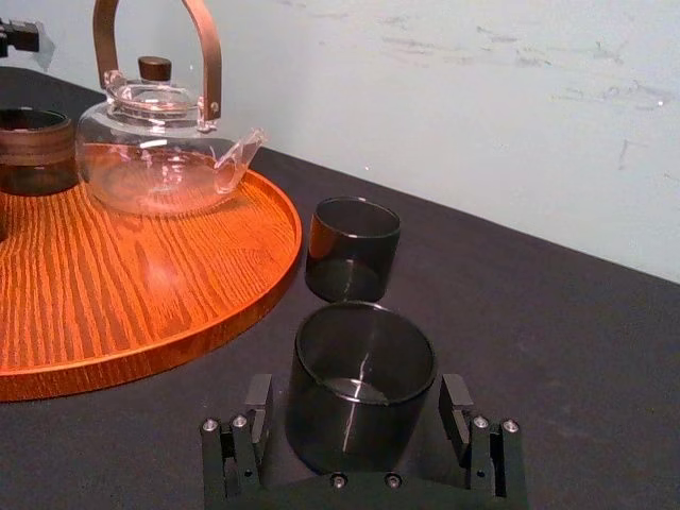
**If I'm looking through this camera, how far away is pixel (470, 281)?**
368 mm

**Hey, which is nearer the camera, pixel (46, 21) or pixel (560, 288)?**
pixel (560, 288)

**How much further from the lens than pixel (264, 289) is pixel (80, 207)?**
80 mm

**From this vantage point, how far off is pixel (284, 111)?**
560 mm

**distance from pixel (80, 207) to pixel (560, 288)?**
436 mm

